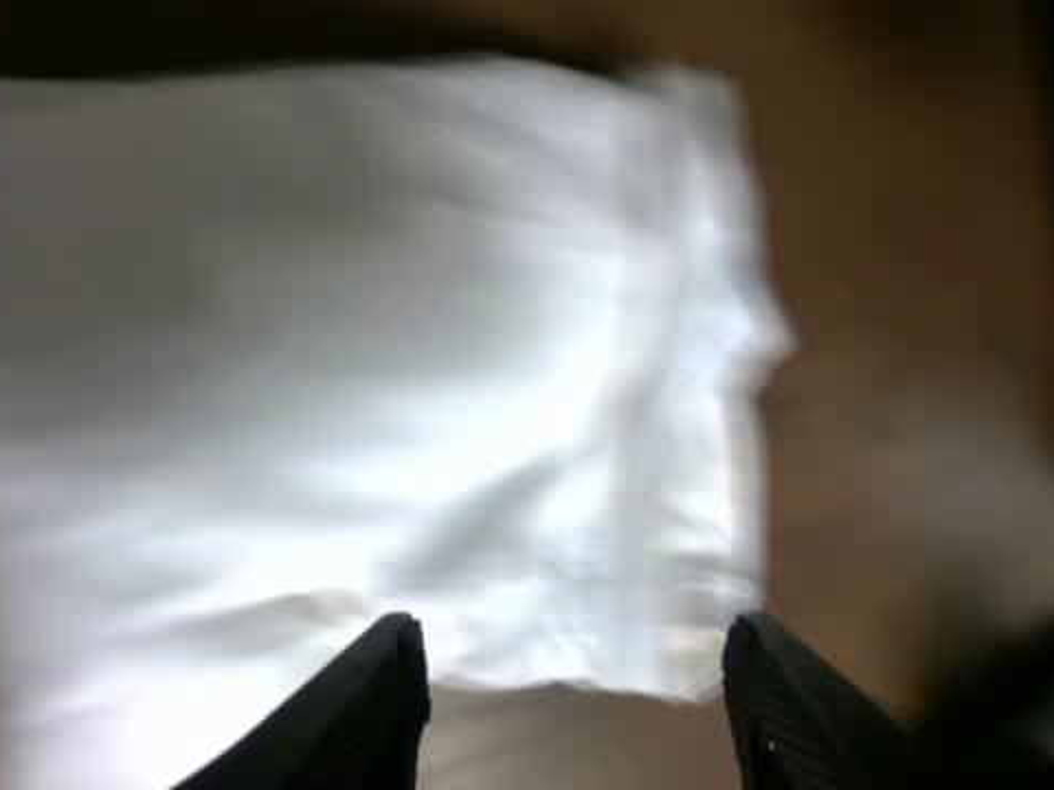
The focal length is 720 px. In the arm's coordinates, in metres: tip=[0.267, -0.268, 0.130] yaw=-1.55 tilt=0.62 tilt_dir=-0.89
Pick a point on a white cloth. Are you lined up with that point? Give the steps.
White cloth: pixel (293, 404)
Where the gripper would land if it went straight down: (348, 470)
Gap right in the picture: about -0.015 m
Gap up in the picture: about 0.021 m
Picture right, in the arm's axes = (cos(yaw), sin(yaw)) = (cos(-1.55), sin(-1.55)) = (0.021, -1.000)
Picture up, in the arm's axes = (-sin(yaw), cos(yaw)) = (1.000, 0.021)
Move = gap right * picture right + gap up * picture up = -0.015 * (0.021, -1.000) + 0.021 * (1.000, 0.021) = (0.021, 0.015) m
Goal = tip + move = (0.267, -0.268) + (0.021, 0.015) = (0.288, -0.253) m
Length of the move = sqrt(0.021^2 + 0.015^2) = 0.026 m
Lined up (within 0.02 m)? 0.026 >= 0.02, so no
